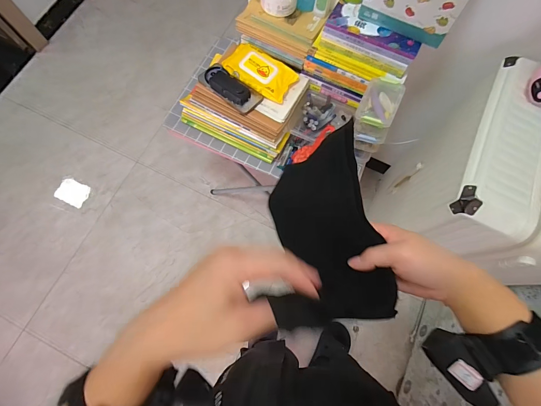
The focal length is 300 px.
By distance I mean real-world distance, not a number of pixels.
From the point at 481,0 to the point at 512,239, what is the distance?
1.768 feet

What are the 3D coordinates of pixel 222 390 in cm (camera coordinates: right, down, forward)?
(-7.2, 27.9, 44.1)

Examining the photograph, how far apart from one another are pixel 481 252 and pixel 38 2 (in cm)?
197.4

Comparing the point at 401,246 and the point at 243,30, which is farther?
the point at 243,30

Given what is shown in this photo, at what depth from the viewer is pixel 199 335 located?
19.8 centimetres

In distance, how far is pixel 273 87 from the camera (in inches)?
30.33

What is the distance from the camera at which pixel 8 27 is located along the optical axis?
1311 mm

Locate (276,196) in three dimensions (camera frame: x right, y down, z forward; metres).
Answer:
(0.007, -0.008, 0.382)

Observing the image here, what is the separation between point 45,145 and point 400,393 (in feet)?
5.76

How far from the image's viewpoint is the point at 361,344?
1.19 meters

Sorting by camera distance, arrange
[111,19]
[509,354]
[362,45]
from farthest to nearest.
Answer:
[111,19], [362,45], [509,354]

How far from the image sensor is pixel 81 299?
3.947 feet

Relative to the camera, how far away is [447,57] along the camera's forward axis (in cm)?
80.1

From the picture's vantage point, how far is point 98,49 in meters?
1.53

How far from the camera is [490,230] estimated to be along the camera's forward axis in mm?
543

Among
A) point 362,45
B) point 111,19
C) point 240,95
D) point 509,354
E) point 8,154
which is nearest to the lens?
point 509,354

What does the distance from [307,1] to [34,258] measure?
1.42 m

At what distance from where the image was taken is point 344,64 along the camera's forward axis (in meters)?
0.73

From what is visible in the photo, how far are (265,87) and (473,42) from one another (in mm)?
523

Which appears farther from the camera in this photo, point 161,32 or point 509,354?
point 161,32

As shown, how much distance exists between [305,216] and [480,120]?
0.47 metres

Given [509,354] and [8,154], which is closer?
[509,354]

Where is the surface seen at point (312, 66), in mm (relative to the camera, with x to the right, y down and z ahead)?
(110, -355, 769)
